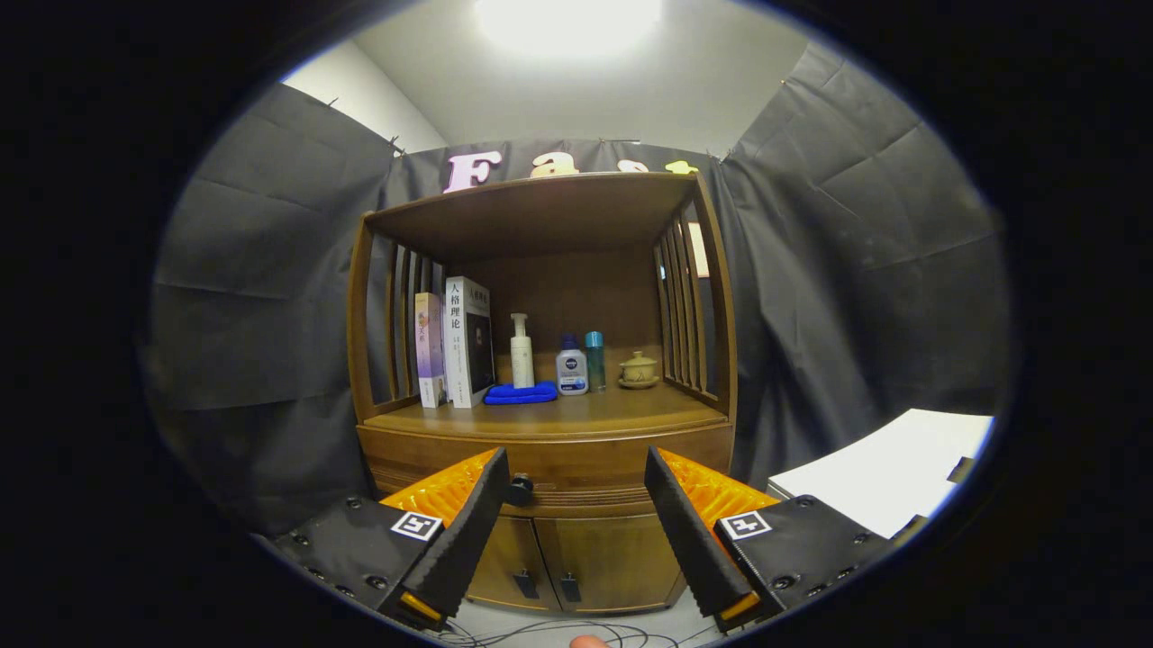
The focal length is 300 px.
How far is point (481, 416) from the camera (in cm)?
44.1
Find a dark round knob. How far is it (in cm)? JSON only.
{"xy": [522, 484], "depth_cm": 31.3}
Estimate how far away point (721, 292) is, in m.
0.34
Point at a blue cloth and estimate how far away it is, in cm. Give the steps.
Pixel: (502, 394)
Opposite edges: (485, 396), (556, 390)
Size in pixels = sqrt((556 - 485)^2 + (396 - 390)^2) = 71 px
Actual size: about 13.8 cm
Depth = focal length * actual size / size in pixels = 300 * 13.8 / 71 = 58.3 cm
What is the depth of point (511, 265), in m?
0.72
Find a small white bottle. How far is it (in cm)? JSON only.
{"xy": [522, 343], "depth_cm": 60.5}
